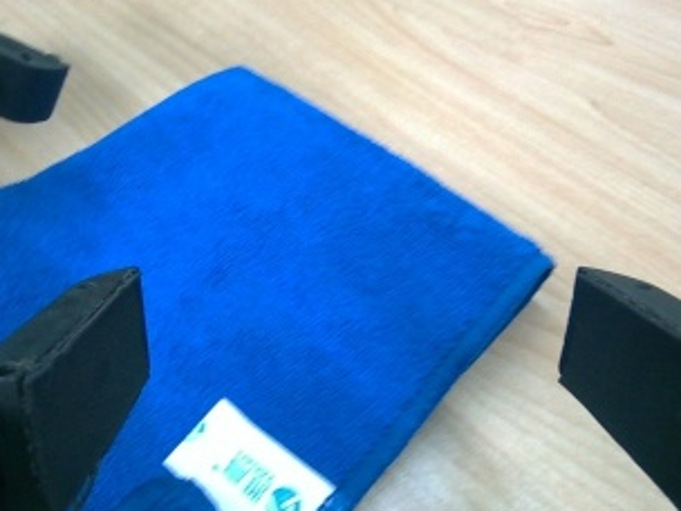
**If I'm looking through this camera, how far away is point (x=45, y=352) (mm)? Return JSON.**
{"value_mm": 60}

**Point (x=402, y=119) is how far from the camera (mm)? Return JSON.**
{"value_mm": 216}

**distance from camera to point (x=308, y=75) (mm)? Return JSON.**
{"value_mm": 235}

